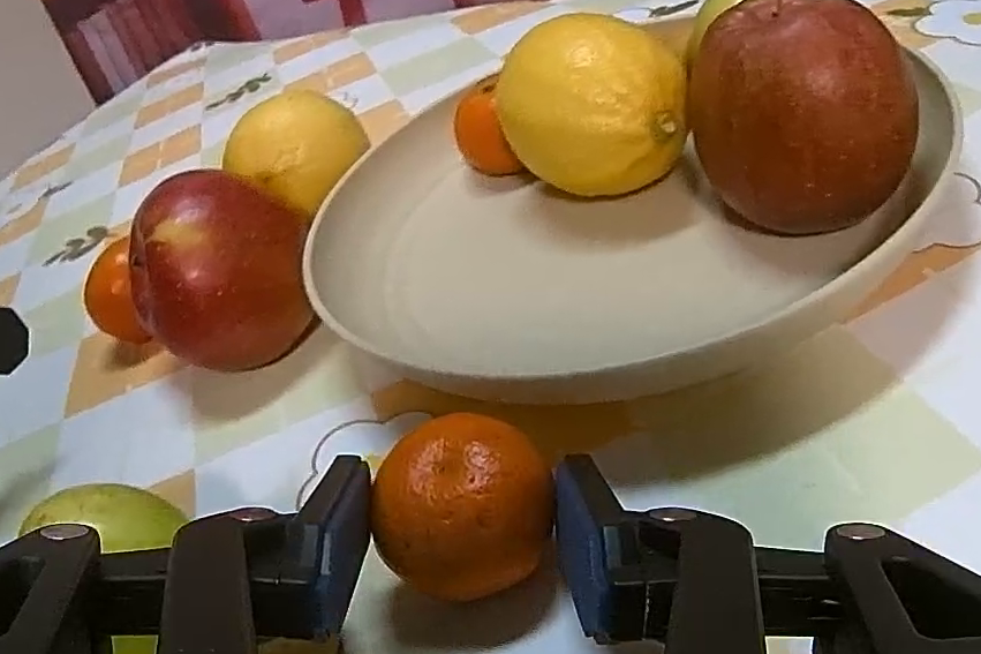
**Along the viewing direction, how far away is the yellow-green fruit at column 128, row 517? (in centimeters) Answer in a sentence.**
The camera is separated from the yellow-green fruit at column 128, row 517 by 16.1 centimeters.

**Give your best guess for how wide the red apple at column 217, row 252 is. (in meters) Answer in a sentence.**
The breadth of the red apple at column 217, row 252 is about 0.052 meters.

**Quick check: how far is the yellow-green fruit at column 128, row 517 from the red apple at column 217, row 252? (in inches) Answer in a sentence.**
The actual distance between the yellow-green fruit at column 128, row 517 and the red apple at column 217, row 252 is close to 3.8 inches.

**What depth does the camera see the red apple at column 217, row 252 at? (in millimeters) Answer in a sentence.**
The range from the camera to the red apple at column 217, row 252 is 240 millimeters.

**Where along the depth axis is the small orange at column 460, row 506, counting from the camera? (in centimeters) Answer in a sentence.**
The distance from the camera to the small orange at column 460, row 506 is 13.0 centimeters.

